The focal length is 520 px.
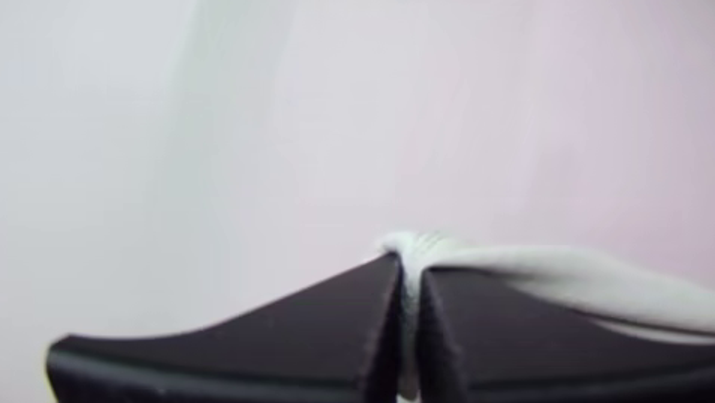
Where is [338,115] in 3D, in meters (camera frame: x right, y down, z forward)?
(-0.020, -0.090, 0.539)

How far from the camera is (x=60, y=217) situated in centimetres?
52.1

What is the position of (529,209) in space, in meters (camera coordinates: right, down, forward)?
(0.195, 0.012, 0.573)

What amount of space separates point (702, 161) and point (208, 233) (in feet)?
2.084

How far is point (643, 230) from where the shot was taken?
0.596m

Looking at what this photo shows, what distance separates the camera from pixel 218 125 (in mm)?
528

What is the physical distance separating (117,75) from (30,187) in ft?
0.554

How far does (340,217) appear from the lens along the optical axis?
55.0 centimetres

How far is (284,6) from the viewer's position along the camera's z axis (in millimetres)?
521

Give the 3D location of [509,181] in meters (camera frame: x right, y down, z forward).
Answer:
(0.170, -0.021, 0.566)

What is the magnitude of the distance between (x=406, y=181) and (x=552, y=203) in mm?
176

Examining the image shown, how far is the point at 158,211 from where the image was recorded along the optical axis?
1.742ft

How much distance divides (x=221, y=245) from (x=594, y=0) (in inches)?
20.54

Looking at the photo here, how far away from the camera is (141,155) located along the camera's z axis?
523 mm

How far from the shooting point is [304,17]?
0.524 meters

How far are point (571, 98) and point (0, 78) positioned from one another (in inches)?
26.80

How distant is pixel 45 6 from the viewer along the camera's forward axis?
1.615 ft

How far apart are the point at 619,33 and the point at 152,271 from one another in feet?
2.031
